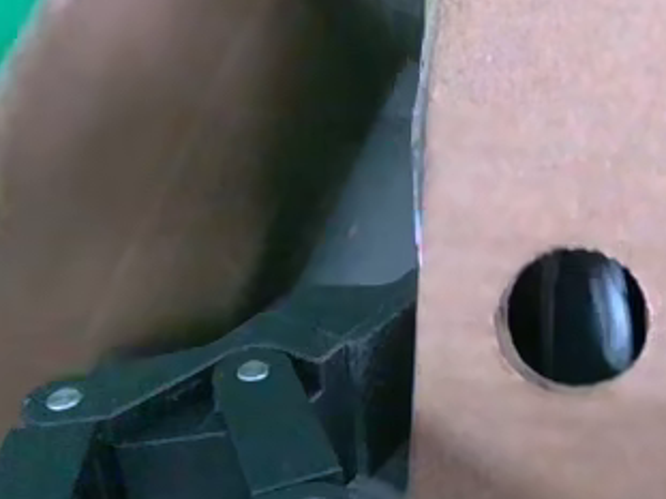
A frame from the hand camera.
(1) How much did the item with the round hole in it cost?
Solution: The photo doesn't show what it cost, so I can't tell.
(2) Compared with the spot at pixel (52, 296), is the spot at pixel (587, 168) closer to the camera? Return JSON.
Solution: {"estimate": true}
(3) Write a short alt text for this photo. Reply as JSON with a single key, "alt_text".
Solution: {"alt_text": "Close-up of a brown cardboard-like surface with a round hole, beside dark jointed gripper parts and a blurry brown shape."}
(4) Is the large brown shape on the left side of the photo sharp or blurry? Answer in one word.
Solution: Blurry
